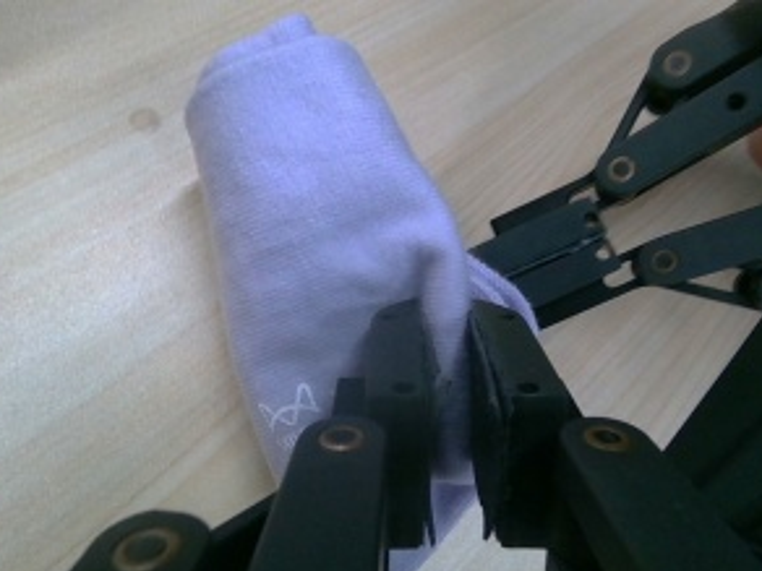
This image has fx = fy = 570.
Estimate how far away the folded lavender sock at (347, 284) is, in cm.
9.3
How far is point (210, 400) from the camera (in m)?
0.122
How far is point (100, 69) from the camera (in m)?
0.124
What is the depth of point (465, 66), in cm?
16.2
